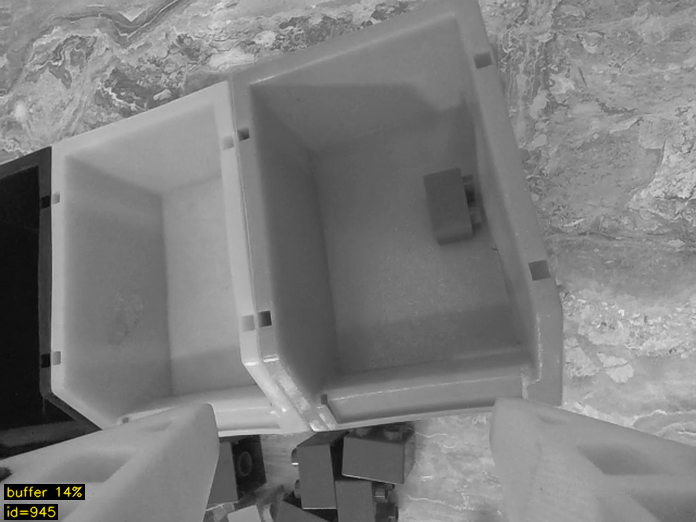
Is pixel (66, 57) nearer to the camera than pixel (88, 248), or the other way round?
Pixel (88, 248).
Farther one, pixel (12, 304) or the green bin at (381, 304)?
Pixel (12, 304).
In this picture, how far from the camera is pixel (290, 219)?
21.6cm.
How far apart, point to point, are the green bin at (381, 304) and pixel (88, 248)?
17.1cm.
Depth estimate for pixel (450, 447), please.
22.8cm.
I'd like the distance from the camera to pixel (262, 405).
21.6cm.
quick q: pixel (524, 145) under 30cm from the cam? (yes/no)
Yes.
